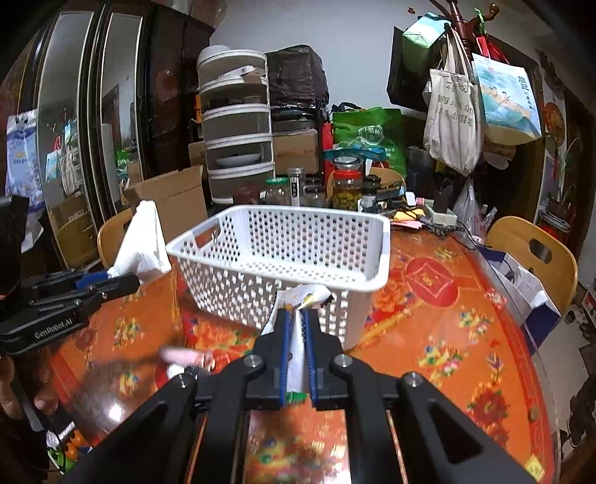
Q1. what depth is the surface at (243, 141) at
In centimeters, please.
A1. 64.0 centimeters

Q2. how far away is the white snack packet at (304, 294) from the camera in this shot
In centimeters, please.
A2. 13.2 centimeters

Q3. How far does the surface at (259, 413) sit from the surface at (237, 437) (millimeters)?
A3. 215 millimeters

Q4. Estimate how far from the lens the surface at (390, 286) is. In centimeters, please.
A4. 39.6 centimeters

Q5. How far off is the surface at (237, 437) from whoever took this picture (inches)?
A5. 1.6 inches

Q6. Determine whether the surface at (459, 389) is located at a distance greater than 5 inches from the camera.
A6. yes

